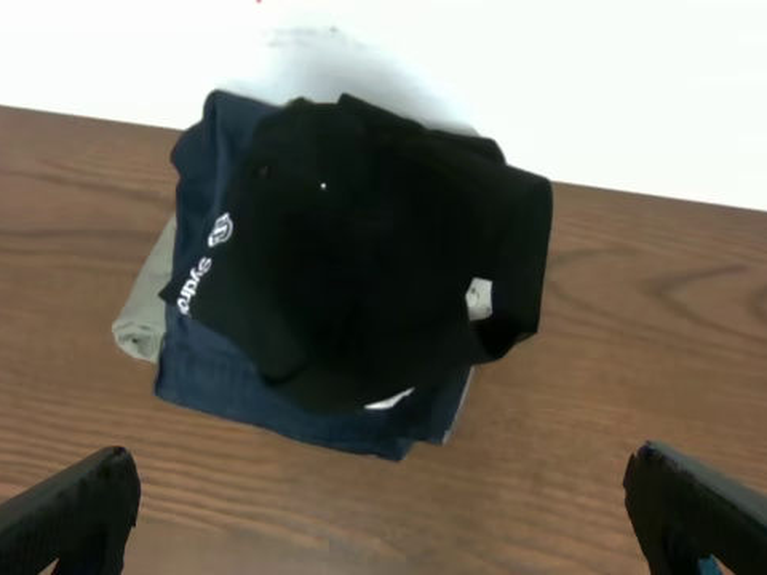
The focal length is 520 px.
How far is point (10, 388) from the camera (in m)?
0.423
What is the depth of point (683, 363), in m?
0.455
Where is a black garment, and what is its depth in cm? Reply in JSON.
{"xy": [382, 210], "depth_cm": 34.8}
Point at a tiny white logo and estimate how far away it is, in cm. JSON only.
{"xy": [222, 226], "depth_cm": 33.7}
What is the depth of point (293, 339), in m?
0.321
